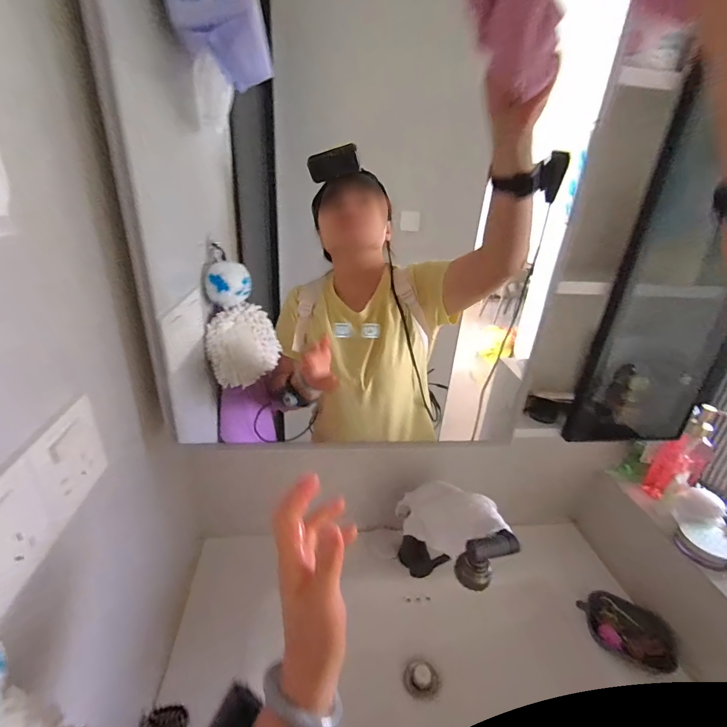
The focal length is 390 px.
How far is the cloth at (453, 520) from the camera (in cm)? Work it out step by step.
Edge pixels: (403, 535), (484, 495)
True size ≈ 14.8 cm
Apparent size = sqrt((484 - 403)^2 + (535 - 495)^2) = 90 px
Depth = focal length * true size / apparent size = 390 * 14.8 / 90 = 64.1 cm
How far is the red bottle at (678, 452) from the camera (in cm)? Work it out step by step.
Edge pixels: (705, 404), (658, 499)
True size ≈ 18.7 cm
Apparent size = sqrt((705 - 658)^2 + (499 - 404)^2) = 106 px
Depth = focal length * true size / apparent size = 390 * 18.7 / 106 = 68.8 cm
